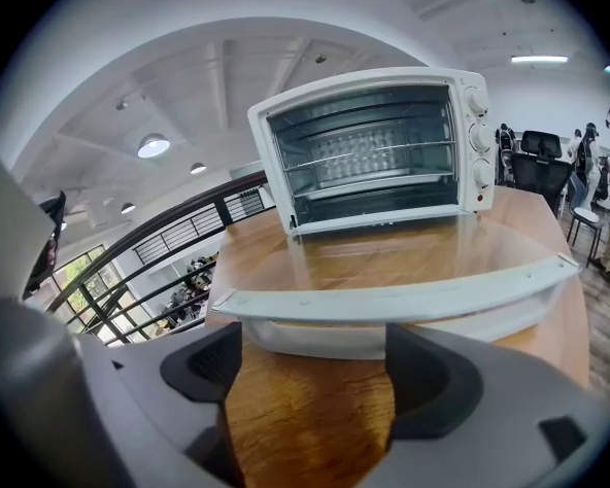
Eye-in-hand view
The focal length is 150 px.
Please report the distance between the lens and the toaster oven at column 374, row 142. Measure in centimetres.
37.0 cm

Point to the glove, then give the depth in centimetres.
not visible

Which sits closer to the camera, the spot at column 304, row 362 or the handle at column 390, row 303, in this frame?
the handle at column 390, row 303

